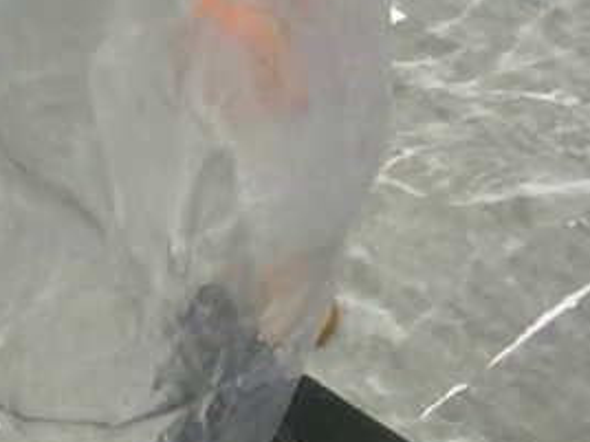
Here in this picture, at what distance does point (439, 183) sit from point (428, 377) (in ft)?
0.340

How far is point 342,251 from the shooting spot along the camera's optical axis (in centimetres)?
50.2

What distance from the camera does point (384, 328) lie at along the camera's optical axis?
48.7cm

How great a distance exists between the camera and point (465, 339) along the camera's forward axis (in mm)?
485

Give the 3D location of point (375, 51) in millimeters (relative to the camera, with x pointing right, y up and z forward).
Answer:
(42, 95, 550)

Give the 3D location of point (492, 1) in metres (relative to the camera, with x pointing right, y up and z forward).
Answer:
(0.108, 0.125, 0.570)

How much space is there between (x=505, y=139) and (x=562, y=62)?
0.191 feet

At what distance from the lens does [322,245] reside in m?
0.496

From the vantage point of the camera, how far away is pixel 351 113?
1.767 ft

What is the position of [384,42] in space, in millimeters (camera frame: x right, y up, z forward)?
(47, 101, 556)

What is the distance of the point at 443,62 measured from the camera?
552 mm

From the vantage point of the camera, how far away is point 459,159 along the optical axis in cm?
52.7

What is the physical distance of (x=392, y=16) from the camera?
565 millimetres

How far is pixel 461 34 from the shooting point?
561 mm
